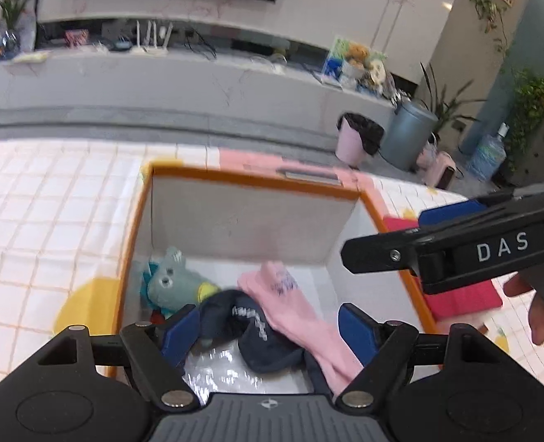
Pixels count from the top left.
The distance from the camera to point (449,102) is 2.0 meters.
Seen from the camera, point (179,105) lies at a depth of 1.5 meters.
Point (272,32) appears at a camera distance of 1.6 meters.
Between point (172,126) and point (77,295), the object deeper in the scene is point (172,126).
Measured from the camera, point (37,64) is 1.1 meters away.
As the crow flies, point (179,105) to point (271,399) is 1.7 meters.
